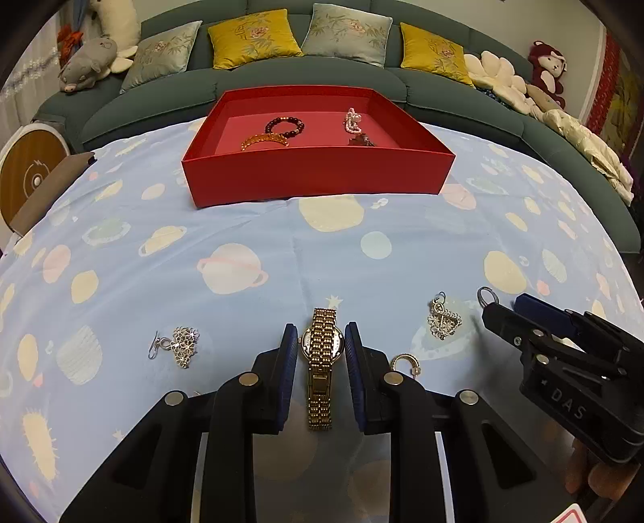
The range from the camera to the spot at (194, 74) is 70.0 centimeters.
The range from the camera to the gold watch at (322, 361) is 11.8 centimeters.
Going straight from the green sofa at (322, 81) to the red tray at (318, 174) covers 76.3 centimeters.
In camera coordinates, the red tray at (318, 174) has a depth of 19.3 centimeters.
Between the flower-cluster earring at (178, 344) and the green sofa at (322, 81), the one that comes first in depth is the flower-cluster earring.
A straight line from the flower-cluster earring at (178, 344) to the gold watch at (322, 361) would be 8.7 centimeters long.
From where the picture was taken, the spot at (319, 281) is about 16.2 centimeters away.
From the spot at (124, 241) to the spot at (475, 298) it is 29.6 centimeters.
